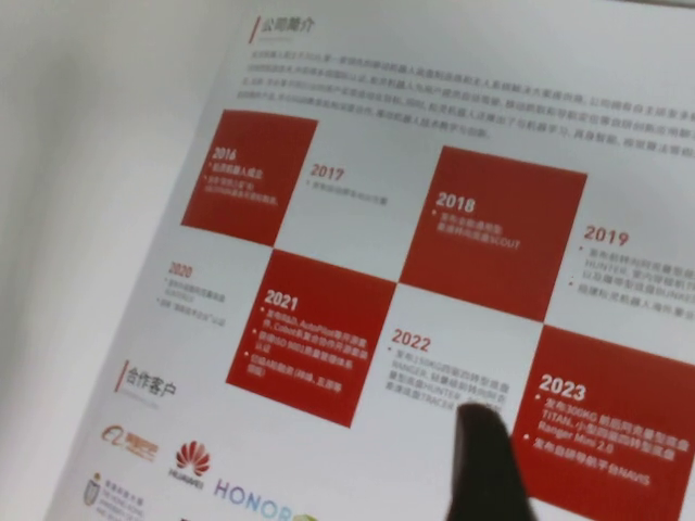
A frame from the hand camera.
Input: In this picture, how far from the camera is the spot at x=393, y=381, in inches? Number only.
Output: 7.2
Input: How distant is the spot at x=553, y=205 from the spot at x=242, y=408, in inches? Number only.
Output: 4.2
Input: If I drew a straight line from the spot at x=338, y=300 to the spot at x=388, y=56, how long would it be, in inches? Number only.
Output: 3.2
